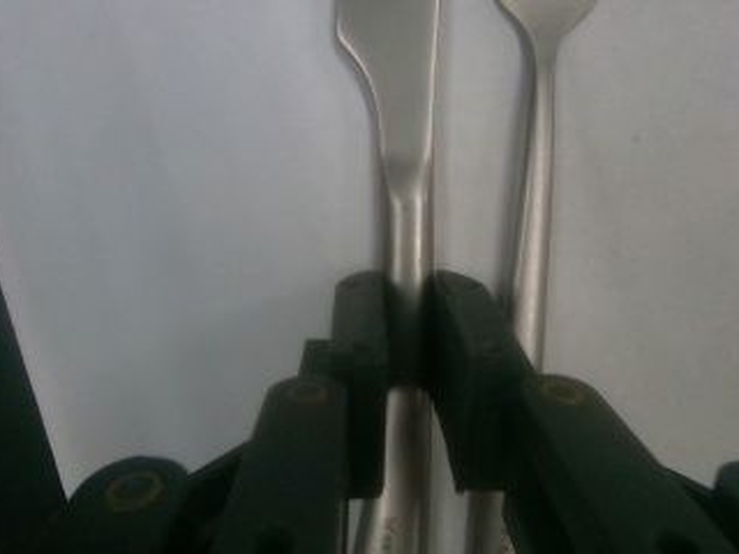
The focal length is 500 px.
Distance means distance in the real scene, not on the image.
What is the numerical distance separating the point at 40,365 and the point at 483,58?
0.120m

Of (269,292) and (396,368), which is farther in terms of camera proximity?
(269,292)

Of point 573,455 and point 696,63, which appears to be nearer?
point 573,455

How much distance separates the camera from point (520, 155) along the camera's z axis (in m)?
0.107

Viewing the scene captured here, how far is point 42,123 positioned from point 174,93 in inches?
1.19

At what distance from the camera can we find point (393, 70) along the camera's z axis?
8.8 centimetres

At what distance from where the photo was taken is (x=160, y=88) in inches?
4.23

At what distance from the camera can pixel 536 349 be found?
110 millimetres

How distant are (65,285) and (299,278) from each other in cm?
5.3

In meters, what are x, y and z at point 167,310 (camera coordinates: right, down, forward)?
(-0.045, 0.007, 0.111)

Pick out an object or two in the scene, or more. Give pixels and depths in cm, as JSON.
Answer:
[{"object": "fork", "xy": [536, 174], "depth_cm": 10.7}, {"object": "knife", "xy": [400, 151], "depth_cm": 9.2}]

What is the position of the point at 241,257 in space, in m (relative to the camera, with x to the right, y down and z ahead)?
(-0.028, -0.004, 0.110)

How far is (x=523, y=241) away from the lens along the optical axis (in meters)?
0.108

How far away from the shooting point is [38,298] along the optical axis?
0.112 metres

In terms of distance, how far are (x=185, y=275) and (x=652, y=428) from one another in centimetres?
10.9

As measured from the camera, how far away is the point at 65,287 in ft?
0.365

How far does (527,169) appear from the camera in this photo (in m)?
0.107
